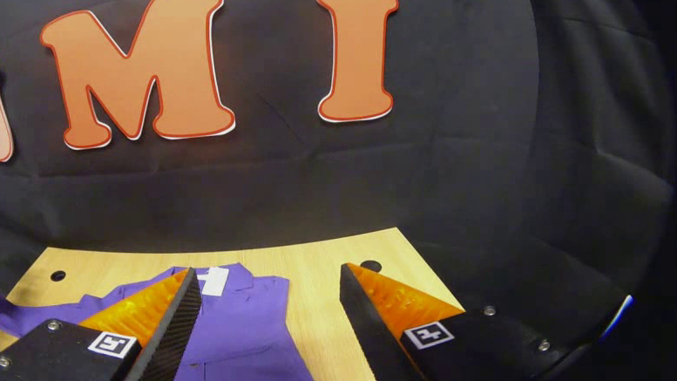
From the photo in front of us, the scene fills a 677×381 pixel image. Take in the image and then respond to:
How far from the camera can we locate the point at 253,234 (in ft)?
2.220

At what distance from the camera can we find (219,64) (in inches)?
15.05

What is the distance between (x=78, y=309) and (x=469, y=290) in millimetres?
1322

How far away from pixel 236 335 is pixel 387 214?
1.665ft

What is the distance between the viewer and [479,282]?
1.023 m

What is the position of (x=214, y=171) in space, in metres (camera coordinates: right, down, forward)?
(-0.243, -0.040, 0.516)

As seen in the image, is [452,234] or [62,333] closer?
[62,333]

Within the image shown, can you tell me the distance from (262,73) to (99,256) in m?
0.736

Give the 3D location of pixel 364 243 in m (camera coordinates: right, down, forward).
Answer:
(0.079, 0.170, 0.789)

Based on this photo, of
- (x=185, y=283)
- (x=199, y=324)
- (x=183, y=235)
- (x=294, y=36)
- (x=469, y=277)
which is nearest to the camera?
(x=185, y=283)

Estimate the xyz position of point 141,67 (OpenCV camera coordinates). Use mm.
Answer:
(-307, -224, 329)

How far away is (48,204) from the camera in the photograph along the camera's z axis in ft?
1.376

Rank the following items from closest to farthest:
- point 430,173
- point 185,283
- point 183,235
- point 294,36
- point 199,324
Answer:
point 185,283, point 294,36, point 199,324, point 183,235, point 430,173

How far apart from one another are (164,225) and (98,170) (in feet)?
0.728

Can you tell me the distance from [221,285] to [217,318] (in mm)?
110

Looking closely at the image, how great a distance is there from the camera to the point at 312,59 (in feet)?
1.438

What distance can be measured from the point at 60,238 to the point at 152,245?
1.010 ft

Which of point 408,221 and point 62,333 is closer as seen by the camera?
point 62,333

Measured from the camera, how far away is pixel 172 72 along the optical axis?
357 mm

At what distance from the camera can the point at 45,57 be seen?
0.232m

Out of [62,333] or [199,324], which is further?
[199,324]

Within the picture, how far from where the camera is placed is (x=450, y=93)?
592 mm

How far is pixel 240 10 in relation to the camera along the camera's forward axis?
339 millimetres
